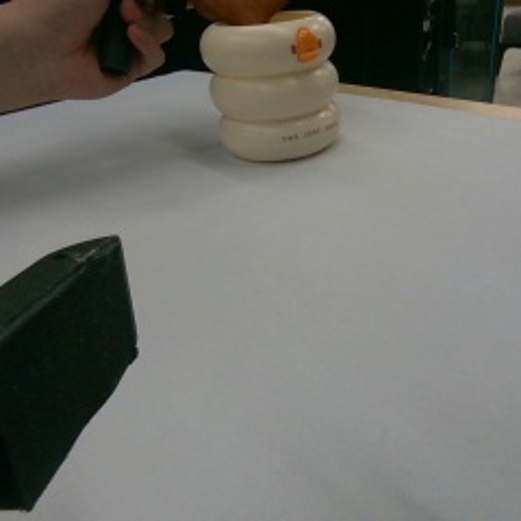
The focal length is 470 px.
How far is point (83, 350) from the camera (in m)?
0.07
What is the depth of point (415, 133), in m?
0.41
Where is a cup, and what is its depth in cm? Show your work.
Pixel: (272, 87)
Edges: (211, 99), (337, 75)
Size in the image = √((337 − 211)² + (99 − 75)²) = 128 px
Physical size ≈ 10.1 cm
Distance from the camera = focal length × physical size / size in the image = 470 × 10.1 / 128 = 37.1 cm
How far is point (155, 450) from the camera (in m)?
0.17
